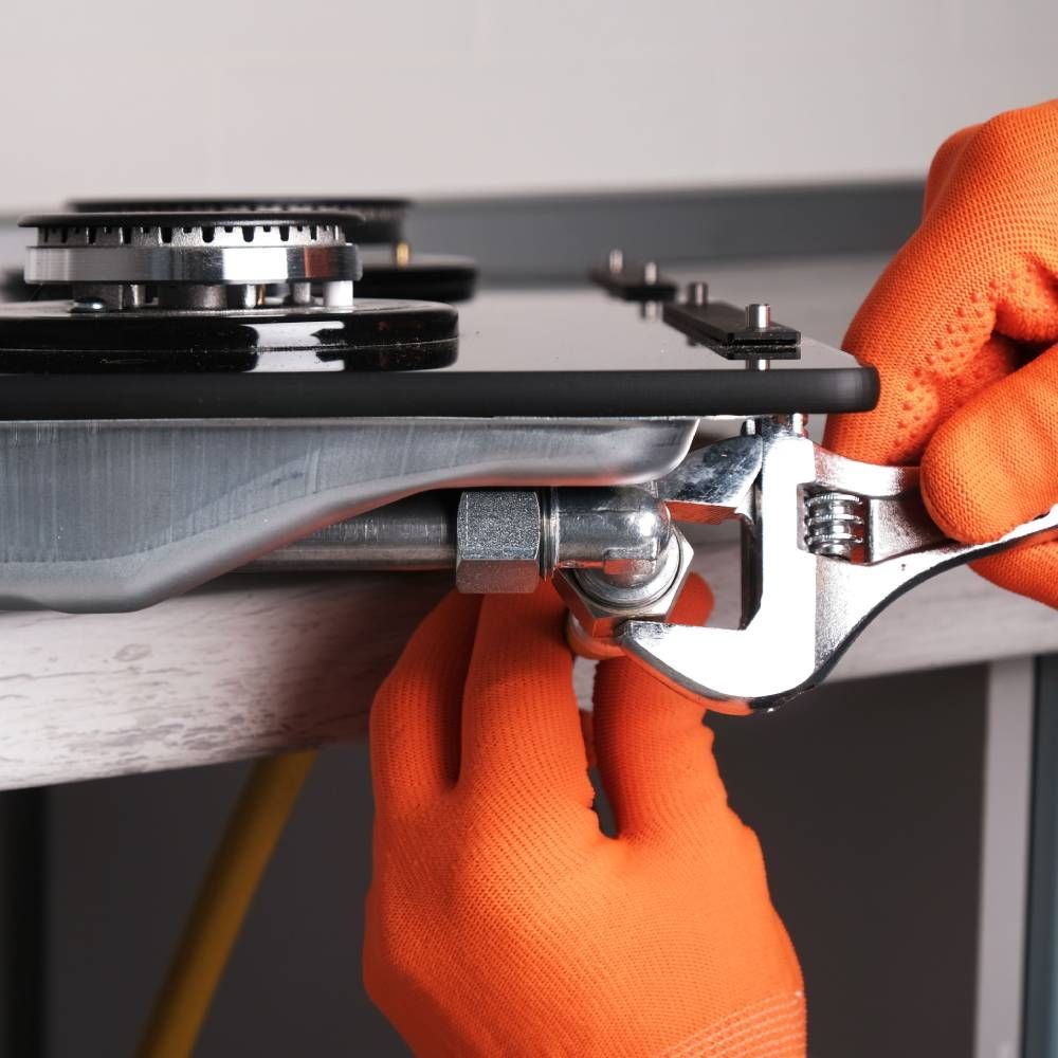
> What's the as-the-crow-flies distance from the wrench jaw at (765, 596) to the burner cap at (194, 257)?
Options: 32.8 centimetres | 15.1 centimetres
15.1 centimetres
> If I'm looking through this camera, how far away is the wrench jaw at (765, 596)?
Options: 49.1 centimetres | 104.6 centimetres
49.1 centimetres
